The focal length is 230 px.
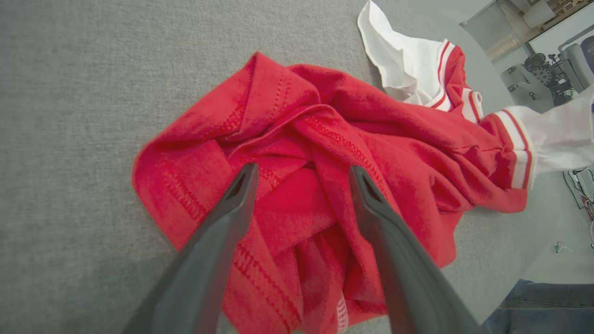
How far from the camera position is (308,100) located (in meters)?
0.110

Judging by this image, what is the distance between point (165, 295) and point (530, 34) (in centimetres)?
423.6

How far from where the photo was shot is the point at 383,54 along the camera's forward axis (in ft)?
0.632

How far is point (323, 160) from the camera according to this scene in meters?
0.114

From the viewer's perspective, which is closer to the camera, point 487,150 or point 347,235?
point 347,235

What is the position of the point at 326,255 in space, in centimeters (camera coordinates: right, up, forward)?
(1.4, -4.4, 10.5)

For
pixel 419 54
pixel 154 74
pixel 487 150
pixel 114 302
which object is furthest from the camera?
pixel 419 54

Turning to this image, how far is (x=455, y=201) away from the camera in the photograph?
158 millimetres

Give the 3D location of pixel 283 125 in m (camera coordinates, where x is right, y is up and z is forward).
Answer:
(-0.006, 0.016, 0.108)

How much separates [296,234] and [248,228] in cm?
2.2

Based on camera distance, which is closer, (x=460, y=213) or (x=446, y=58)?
(x=460, y=213)

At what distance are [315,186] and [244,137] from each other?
0.138 feet

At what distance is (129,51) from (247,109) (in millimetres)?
73

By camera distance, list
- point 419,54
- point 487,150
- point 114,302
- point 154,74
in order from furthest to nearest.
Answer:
1. point 419,54
2. point 487,150
3. point 154,74
4. point 114,302

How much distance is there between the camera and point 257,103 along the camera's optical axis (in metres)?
0.097

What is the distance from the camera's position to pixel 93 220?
8.5cm

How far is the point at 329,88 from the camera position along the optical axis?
0.124m

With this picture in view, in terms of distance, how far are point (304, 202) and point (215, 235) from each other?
4.8 centimetres

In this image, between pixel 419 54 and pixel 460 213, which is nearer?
pixel 460 213

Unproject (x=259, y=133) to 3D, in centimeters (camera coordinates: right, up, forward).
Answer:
(-1.7, 1.2, 10.5)

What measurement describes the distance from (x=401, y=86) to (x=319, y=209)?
0.420 feet

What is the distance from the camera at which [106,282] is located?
82mm

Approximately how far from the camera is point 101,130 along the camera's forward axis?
0.312 ft
